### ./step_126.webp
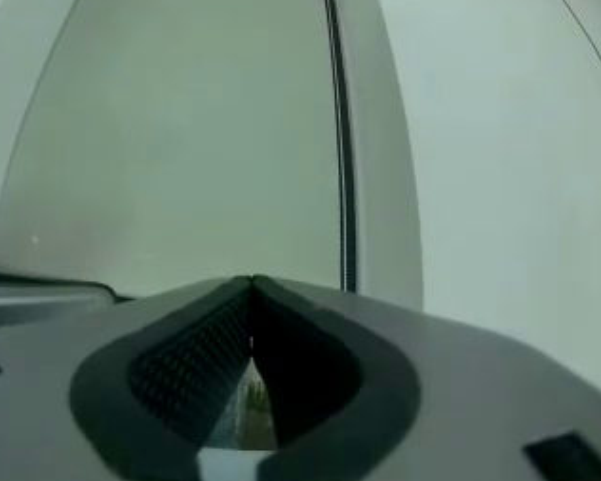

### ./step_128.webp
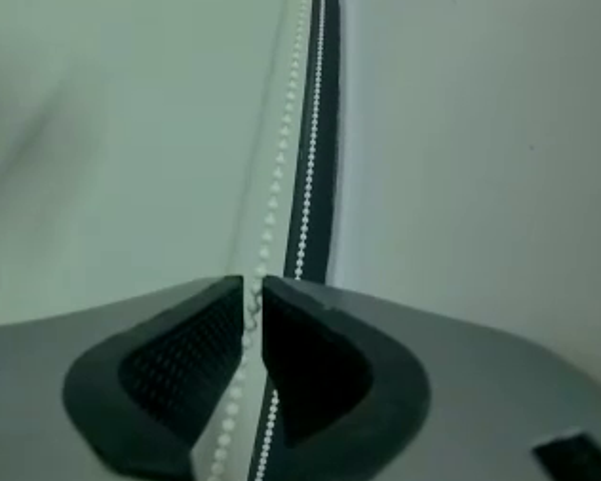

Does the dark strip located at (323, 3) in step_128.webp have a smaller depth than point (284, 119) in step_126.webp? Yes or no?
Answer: yes
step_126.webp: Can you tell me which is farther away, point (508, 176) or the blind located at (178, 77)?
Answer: blind located at (178, 77)
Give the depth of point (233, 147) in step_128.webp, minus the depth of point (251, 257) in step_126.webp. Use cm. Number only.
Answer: -30.7
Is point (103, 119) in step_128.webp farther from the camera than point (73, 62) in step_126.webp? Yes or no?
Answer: no
